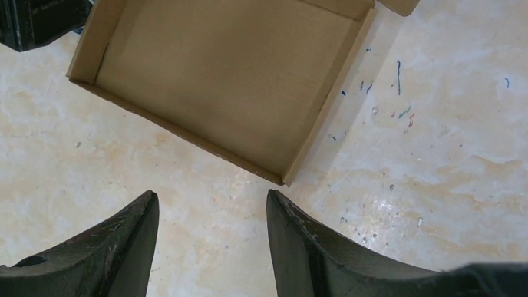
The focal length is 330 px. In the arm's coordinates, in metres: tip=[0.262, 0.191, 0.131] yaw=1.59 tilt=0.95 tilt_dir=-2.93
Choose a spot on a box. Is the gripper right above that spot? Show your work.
Box: at (219, 45)
Spot straight below the gripper: (253, 186)
Offset right in the picture ≈ -0.026 m
Offset up in the picture ≈ 0.114 m
Picture right, in the arm's axes = (cos(yaw), sin(yaw)) = (cos(1.59), sin(1.59)) = (-0.019, 1.000)
Picture up, in the arm's axes = (-sin(yaw), cos(yaw)) = (-1.000, -0.019)
Move = offset right × picture right + offset up × picture up = -0.026 × (-0.019, 1.000) + 0.114 × (-1.000, -0.019) = (-0.114, -0.028) m
Target = tip + move = (0.262, 0.191) + (-0.114, -0.028) = (0.148, 0.163) m
Distance to move = √((-0.114)² + (-0.028)²) = 0.117 m
Lined up (within 0.02 m)? 0.117 ≥ 0.02, so no
